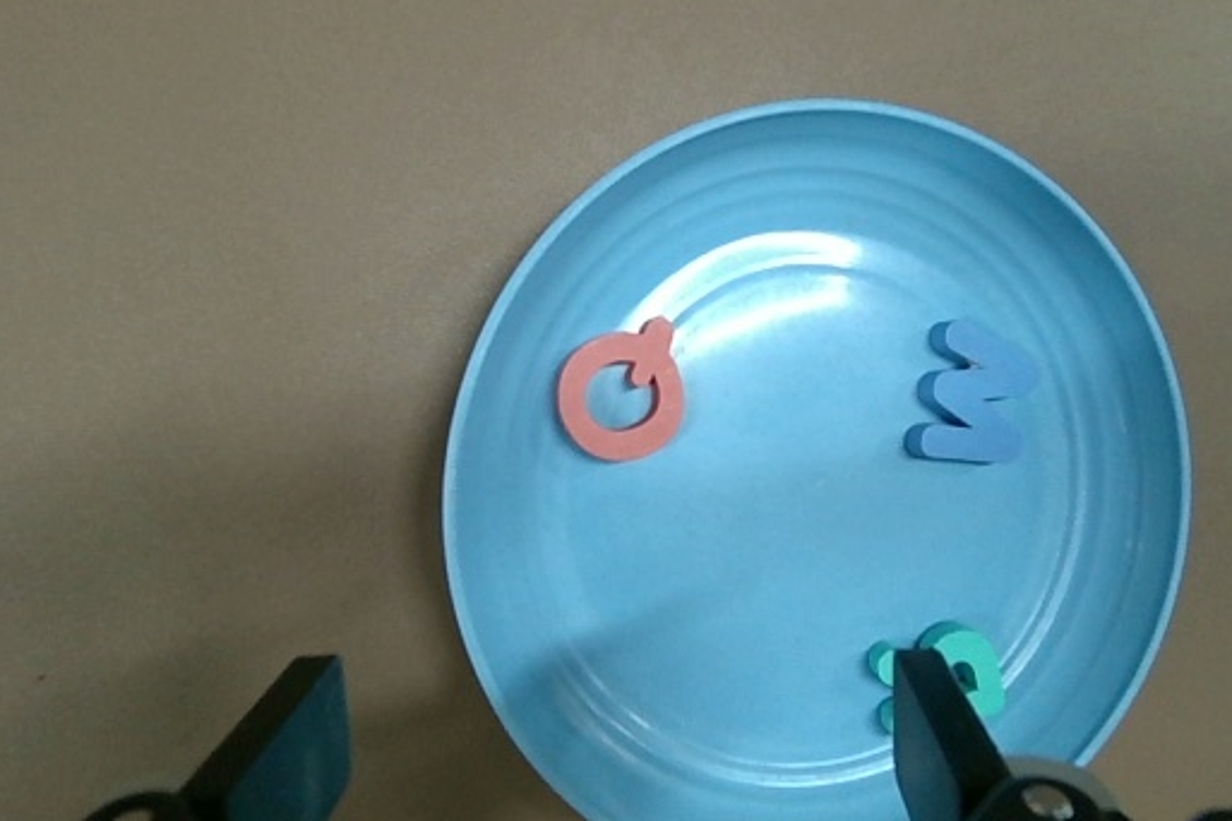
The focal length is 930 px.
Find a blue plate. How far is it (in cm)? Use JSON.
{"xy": [673, 610], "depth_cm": 24.0}
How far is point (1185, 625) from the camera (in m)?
0.278
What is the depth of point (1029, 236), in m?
0.254
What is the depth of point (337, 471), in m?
0.229
